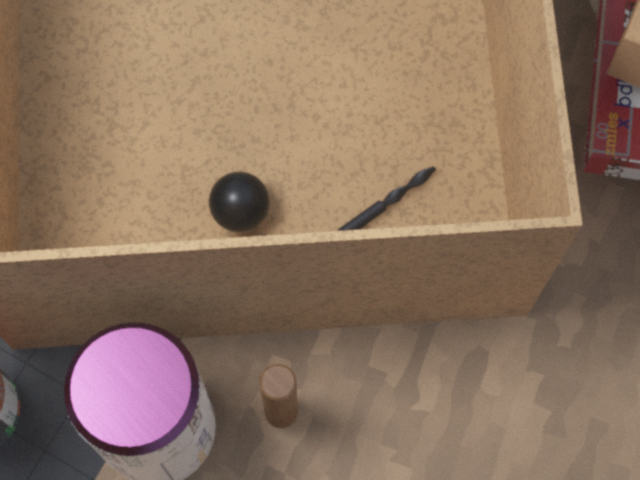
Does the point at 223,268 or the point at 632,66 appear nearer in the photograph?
the point at 223,268

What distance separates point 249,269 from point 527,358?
205 mm

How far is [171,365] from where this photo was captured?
2.157ft

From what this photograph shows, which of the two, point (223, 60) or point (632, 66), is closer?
point (632, 66)

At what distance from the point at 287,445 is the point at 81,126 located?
0.759ft

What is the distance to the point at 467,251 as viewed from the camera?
658mm

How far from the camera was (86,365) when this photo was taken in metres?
0.657

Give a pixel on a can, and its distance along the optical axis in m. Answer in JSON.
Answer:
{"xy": [140, 402], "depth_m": 0.652}

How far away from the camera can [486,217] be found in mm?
807

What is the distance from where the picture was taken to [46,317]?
28.41 inches

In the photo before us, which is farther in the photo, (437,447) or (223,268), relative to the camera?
(437,447)

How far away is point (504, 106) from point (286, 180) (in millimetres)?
137

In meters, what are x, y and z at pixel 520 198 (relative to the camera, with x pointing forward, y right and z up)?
(0.762, 0.113, 0.023)

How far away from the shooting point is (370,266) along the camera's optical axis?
67.1cm

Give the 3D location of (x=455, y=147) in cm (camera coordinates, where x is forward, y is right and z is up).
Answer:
(82.1, 8.2, 5.6)

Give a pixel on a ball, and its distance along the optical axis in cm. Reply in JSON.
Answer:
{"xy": [239, 201], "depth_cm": 77.2}

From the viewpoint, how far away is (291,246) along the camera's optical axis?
63.1 cm

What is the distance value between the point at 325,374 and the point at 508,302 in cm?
11.3

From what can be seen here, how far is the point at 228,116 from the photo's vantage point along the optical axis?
826 millimetres
